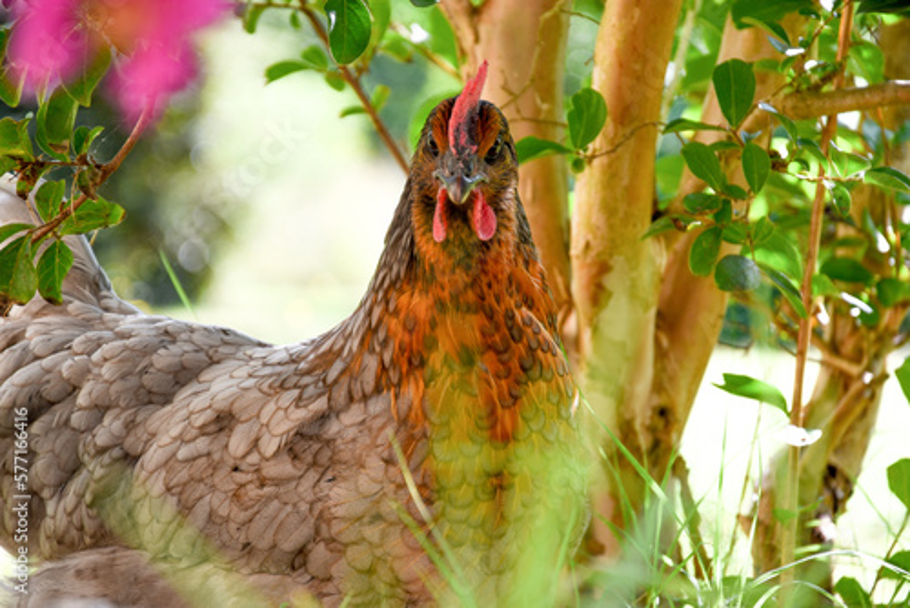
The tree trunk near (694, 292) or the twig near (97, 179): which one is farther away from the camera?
tree trunk
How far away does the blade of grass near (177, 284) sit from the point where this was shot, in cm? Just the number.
65.1
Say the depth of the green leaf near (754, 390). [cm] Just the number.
51.3
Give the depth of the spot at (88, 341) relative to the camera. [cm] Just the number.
59.0
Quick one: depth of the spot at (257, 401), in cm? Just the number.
53.6
